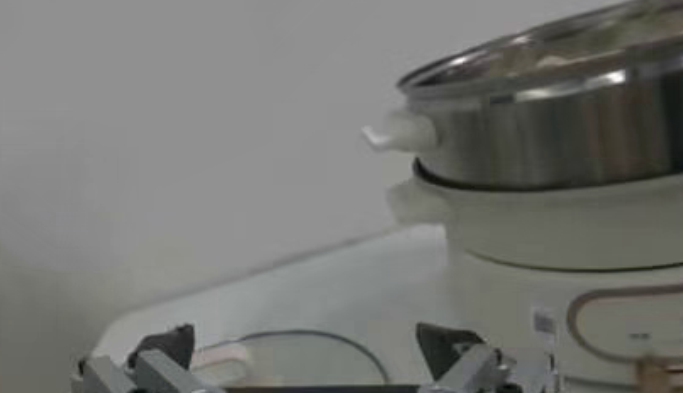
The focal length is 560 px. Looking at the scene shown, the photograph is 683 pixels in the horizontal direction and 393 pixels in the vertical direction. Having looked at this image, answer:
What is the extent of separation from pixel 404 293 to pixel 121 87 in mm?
429

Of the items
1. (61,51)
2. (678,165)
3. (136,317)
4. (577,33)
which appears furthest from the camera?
(136,317)

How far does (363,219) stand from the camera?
768 millimetres

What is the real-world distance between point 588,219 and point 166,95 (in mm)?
527

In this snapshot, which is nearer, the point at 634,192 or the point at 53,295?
the point at 634,192

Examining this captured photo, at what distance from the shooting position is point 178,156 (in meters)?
0.713

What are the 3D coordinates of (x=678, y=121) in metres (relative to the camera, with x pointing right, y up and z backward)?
(0.173, 0.039, -0.309)

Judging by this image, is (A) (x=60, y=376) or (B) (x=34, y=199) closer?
(B) (x=34, y=199)

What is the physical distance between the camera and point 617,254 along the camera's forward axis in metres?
0.344

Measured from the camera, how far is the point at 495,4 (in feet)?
2.363

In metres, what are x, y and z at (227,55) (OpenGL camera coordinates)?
(-0.145, 0.178, -0.691)

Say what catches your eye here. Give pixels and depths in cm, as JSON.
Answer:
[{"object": "steamer", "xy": [614, 158], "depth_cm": 32.3}]

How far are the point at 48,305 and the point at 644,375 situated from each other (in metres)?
0.704

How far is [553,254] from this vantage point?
1.196ft

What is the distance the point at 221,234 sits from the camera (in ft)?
2.444

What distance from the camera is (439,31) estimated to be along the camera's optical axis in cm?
72.0

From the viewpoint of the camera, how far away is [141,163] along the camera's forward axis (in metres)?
0.707

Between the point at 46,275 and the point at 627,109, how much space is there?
2.327 feet
